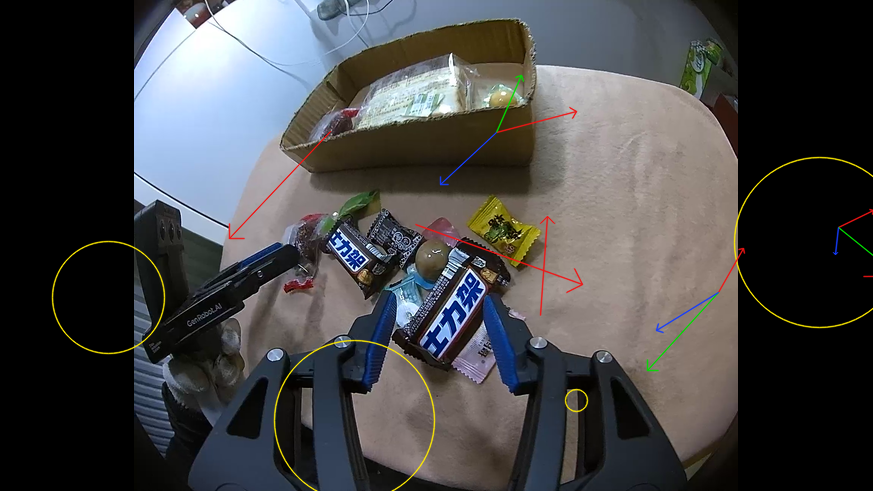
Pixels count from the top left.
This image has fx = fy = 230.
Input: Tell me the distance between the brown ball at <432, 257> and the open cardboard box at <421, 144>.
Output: 8.0 centimeters
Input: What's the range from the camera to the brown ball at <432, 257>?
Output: 14.8 centimeters
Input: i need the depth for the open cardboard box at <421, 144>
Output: 15.7 centimeters
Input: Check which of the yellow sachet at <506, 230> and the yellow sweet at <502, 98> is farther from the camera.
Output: The yellow sweet
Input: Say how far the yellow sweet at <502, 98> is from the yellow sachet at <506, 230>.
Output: 11.5 centimeters
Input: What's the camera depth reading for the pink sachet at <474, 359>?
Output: 12.7 centimeters
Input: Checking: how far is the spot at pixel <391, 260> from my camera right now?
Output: 16.2 centimeters
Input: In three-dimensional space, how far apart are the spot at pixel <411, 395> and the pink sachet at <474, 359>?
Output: 5.3 centimeters
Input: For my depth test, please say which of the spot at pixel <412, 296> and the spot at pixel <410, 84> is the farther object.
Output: The spot at pixel <410, 84>
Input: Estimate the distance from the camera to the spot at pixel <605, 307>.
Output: 11.2 centimeters
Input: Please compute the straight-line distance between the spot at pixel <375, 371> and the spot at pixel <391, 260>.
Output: 9.7 centimeters
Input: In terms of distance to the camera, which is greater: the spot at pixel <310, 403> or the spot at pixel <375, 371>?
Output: The spot at pixel <310, 403>
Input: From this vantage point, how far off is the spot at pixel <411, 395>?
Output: 13.2 centimeters
